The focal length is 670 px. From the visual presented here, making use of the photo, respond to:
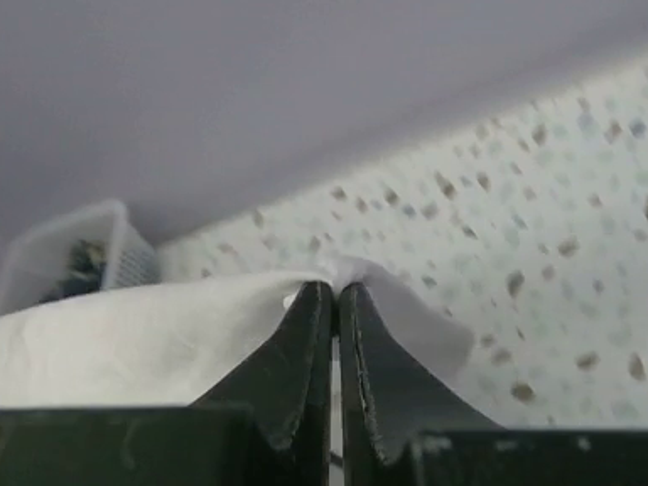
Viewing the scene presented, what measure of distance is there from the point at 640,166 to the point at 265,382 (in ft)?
1.973

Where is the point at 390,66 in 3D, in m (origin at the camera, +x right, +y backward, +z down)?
(0.070, -0.687, -0.185)

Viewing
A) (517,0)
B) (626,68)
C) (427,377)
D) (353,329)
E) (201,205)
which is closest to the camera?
(427,377)

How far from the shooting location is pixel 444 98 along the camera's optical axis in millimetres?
731

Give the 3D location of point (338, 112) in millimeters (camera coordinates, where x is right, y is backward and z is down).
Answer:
(17, -752, -149)

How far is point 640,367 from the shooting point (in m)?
0.534

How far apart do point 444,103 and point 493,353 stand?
11.31 inches

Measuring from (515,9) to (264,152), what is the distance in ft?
1.125

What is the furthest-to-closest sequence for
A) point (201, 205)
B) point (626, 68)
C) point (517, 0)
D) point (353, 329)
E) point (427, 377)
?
point (201, 205)
point (626, 68)
point (517, 0)
point (353, 329)
point (427, 377)

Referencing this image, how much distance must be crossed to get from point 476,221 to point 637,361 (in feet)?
0.695

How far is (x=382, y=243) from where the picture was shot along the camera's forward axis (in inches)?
29.20

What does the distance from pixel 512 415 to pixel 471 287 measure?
0.132 meters

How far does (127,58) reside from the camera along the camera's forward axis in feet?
2.218

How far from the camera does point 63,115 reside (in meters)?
0.758

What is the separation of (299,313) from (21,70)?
681 mm

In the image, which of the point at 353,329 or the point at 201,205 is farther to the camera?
the point at 201,205

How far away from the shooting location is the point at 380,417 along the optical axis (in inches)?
2.97

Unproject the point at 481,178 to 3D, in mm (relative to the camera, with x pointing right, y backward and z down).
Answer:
(168, -700, -69)

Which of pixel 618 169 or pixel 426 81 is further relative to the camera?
pixel 426 81

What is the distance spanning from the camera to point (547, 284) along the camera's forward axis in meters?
0.608

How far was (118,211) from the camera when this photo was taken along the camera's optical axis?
0.881 metres

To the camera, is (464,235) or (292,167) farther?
(292,167)

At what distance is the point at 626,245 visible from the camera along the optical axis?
580mm
